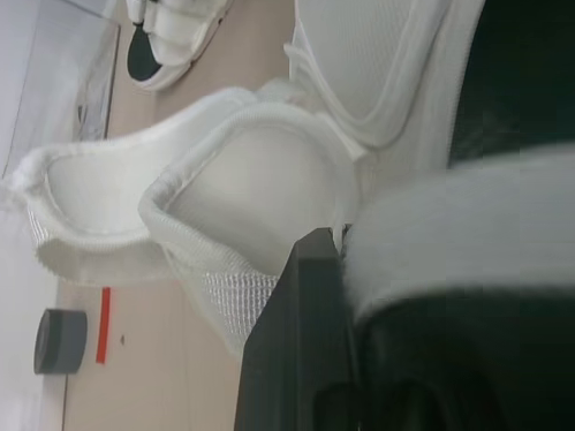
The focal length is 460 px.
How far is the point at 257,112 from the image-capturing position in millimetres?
111

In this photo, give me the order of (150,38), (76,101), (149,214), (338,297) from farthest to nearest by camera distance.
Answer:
(76,101) > (150,38) > (149,214) > (338,297)

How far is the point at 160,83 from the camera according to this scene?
1.144 feet

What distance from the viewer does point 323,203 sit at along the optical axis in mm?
109

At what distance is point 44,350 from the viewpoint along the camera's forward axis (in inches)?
16.34

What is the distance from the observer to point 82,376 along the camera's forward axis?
1.385 ft

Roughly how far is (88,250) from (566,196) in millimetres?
117

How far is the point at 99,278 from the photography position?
13.6 centimetres

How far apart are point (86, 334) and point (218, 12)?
316mm

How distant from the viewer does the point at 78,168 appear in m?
0.14

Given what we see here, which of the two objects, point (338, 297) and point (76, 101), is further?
point (76, 101)

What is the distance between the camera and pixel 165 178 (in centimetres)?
11.0

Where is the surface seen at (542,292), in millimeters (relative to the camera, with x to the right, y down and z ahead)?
(44, 13, 76)

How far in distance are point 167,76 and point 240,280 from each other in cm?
28.9

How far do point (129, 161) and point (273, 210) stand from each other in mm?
57

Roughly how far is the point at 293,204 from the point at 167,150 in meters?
0.05

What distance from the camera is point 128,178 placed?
14.0 centimetres

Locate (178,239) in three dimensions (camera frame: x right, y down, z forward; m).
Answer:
(-0.023, 0.005, 0.098)

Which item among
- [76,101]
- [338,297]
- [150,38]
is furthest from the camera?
[76,101]

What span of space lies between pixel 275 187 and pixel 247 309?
0.116ft

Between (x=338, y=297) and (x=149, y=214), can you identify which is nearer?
(x=338, y=297)

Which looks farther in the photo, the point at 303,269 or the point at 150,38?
the point at 150,38

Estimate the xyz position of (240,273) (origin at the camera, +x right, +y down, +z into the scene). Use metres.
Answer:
(-0.009, 0.011, 0.090)
